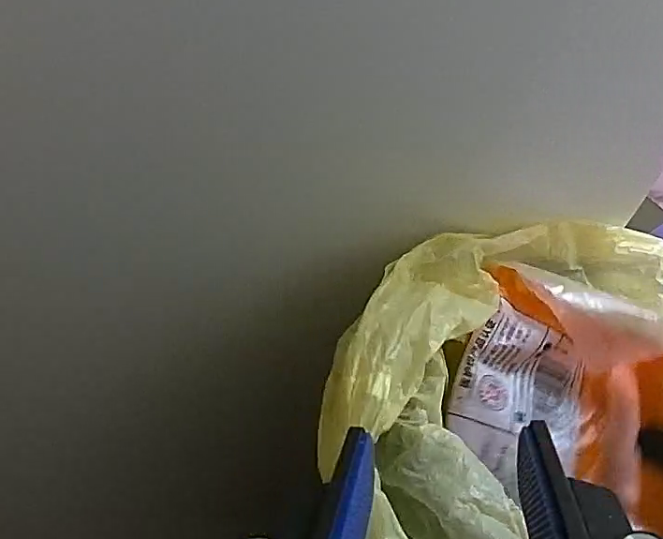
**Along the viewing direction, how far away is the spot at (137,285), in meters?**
0.210 meters

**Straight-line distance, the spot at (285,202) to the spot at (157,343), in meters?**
0.086 meters

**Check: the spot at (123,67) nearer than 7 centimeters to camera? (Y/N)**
N

